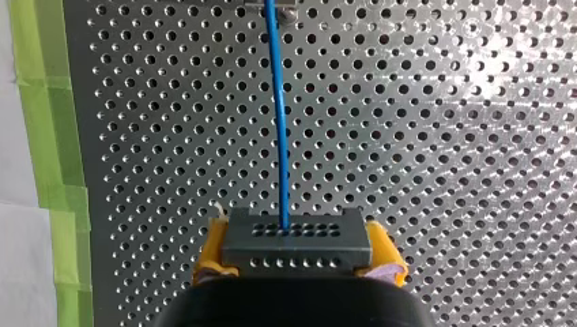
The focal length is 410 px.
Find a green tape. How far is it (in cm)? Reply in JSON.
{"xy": [41, 51], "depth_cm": 36.3}
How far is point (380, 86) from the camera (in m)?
0.356
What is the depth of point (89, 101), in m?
0.373
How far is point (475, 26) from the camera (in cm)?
33.4
